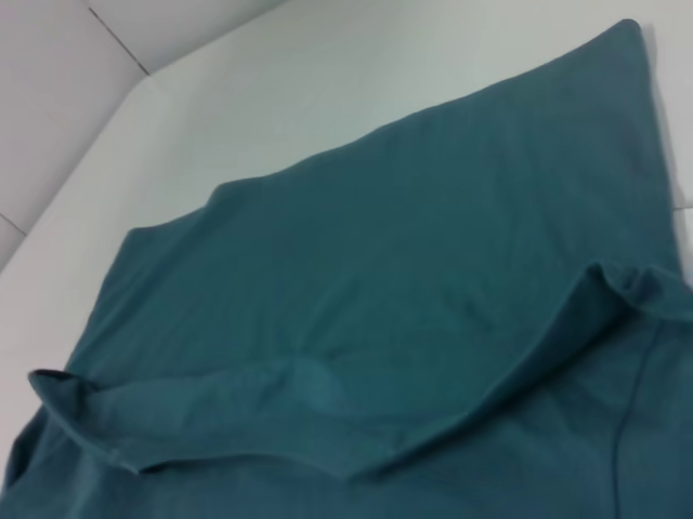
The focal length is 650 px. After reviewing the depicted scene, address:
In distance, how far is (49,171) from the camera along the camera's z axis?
1.00 metres

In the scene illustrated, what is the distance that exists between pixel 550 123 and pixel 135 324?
379 mm

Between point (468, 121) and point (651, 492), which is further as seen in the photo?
point (468, 121)

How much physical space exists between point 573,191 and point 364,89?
0.989ft

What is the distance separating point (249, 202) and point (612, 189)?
33.7 cm

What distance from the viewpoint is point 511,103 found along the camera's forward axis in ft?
1.55

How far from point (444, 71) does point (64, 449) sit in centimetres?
43.3

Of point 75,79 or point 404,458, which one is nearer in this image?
point 404,458

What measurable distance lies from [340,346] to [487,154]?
16.8 centimetres

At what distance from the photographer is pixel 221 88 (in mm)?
875

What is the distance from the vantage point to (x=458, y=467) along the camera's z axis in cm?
30.5

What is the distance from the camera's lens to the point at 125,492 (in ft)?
1.43

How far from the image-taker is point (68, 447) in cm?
50.7

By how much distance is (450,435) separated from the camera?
31.9 cm

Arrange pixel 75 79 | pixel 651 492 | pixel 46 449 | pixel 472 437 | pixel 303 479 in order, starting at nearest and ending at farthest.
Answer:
pixel 651 492 → pixel 472 437 → pixel 303 479 → pixel 46 449 → pixel 75 79

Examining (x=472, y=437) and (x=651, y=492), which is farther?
(x=472, y=437)

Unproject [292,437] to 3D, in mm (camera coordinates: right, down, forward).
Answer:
(-35, 102, 381)

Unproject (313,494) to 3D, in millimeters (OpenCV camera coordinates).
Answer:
(-20, 122, 345)

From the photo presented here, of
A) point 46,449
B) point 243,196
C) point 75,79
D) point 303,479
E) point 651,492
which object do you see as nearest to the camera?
point 651,492

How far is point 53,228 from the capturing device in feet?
2.92

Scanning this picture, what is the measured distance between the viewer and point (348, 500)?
0.33 metres

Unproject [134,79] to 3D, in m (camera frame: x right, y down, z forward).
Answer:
(-0.377, -0.315, 1.145)

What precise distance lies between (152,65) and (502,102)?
834 millimetres
